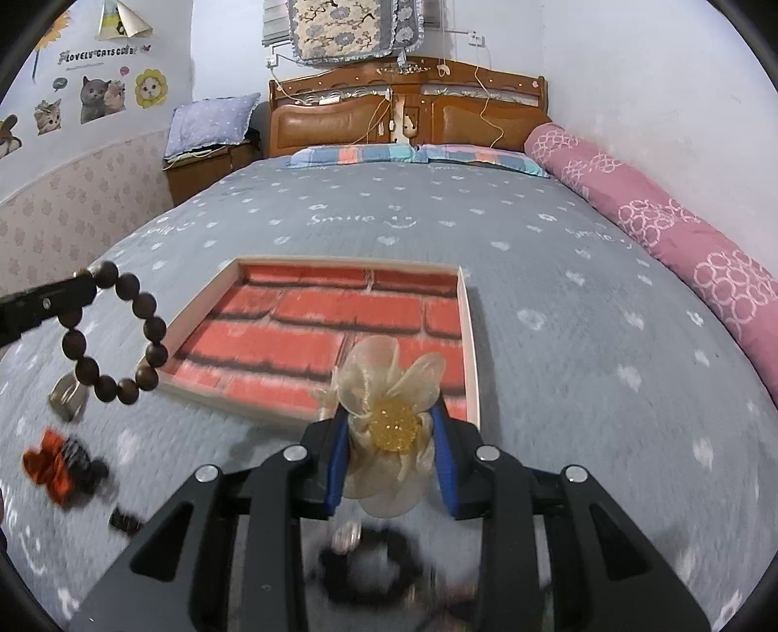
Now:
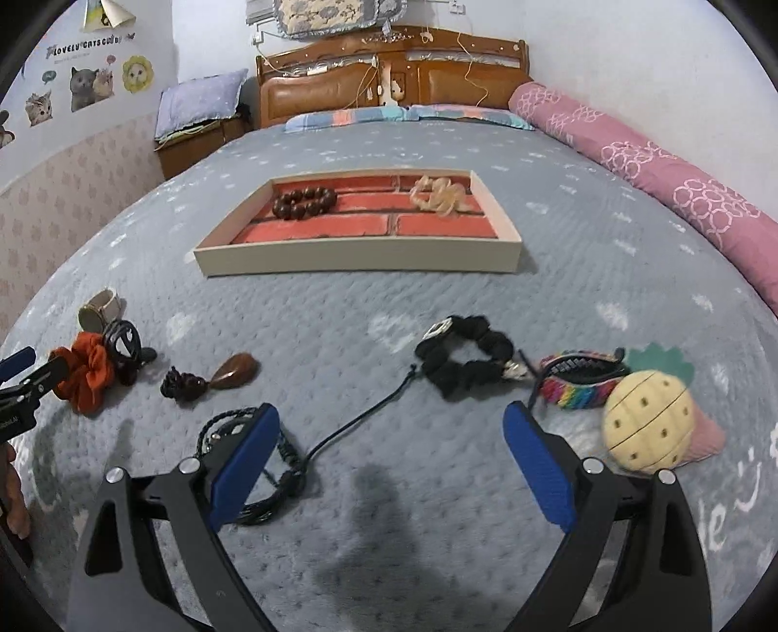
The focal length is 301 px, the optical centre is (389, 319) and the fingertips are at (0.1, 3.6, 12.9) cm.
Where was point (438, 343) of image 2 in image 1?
[341, 559]
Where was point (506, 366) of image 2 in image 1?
[406, 593]
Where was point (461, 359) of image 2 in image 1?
[362, 580]
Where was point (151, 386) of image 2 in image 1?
[105, 506]
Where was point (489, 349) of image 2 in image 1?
[399, 559]
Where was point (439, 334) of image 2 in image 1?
[344, 549]
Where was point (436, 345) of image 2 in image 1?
[338, 560]
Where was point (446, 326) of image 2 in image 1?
[354, 538]
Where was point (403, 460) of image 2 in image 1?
out of view
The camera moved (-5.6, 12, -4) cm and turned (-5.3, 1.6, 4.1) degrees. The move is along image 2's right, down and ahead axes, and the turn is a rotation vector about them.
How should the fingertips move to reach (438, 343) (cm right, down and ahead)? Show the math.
In image 1: (341, 559)
Lens distortion: too large to triangulate
Estimated depth ≈ 19.4 cm
Right of the camera = (x − centre x) × depth ÷ focal length = (438 − 389) × 19.4 ÷ 301 = 3.2 cm
Down from the camera = (y − centre y) × depth ÷ focal length = (343 − 319) × 19.4 ÷ 301 = 1.5 cm
From the fingertips = (right, down, depth) − fingertips = (3.2, 1.5, 19.4) − (0.1, 3.6, 12.9) = (3.1, -2.1, 6.5) cm
Between the fingers? no
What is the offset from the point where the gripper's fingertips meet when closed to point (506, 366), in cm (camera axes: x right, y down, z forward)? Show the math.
In image 1: (406, 593)
Lens distortion: too large to triangulate
Estimated depth ≈ 17.0 cm
Right of the camera ≈ 7.1 cm
Down from the camera ≈ 2.9 cm
From the fingertips = (right, down, depth) − fingertips = (7.1, 2.9, 17.0) − (0.1, 3.6, 12.9) = (7.0, -0.7, 4.1) cm
Between the fingers? no
